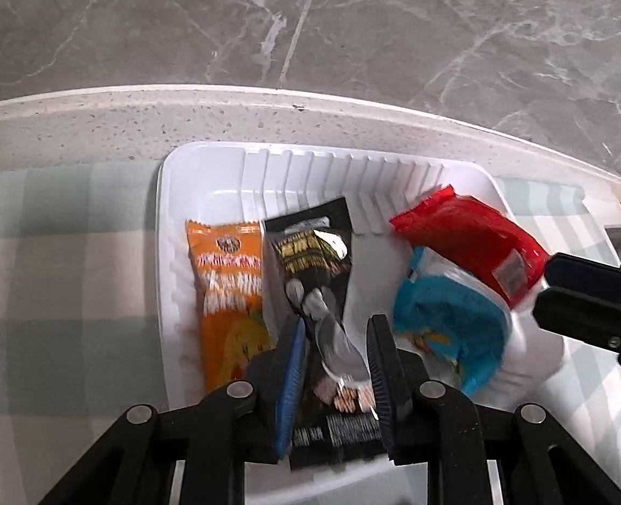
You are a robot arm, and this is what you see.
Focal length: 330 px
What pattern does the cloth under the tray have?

Checked

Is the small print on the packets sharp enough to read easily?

No, the small print looks too blurry to read easily.

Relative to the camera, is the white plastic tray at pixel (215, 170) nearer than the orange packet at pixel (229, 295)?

nope

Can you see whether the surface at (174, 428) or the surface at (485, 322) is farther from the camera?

the surface at (485, 322)

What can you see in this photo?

Snack packets, a tray, checked cloth, gripper jaws

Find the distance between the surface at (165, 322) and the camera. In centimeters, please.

15.8 cm

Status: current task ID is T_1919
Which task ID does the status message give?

The status message gives the task ID as T_1919.

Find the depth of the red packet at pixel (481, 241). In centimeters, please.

23.7 cm

